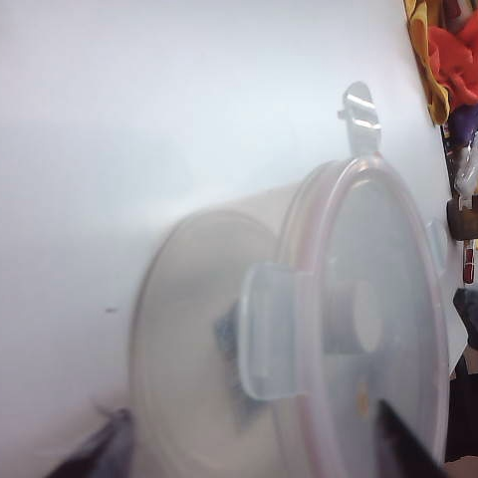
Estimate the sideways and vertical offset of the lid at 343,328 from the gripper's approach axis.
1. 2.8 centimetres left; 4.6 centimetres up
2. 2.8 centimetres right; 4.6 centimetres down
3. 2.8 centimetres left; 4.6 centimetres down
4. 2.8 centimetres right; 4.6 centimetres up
2.
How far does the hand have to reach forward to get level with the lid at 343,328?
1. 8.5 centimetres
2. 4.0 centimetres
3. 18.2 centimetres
1.
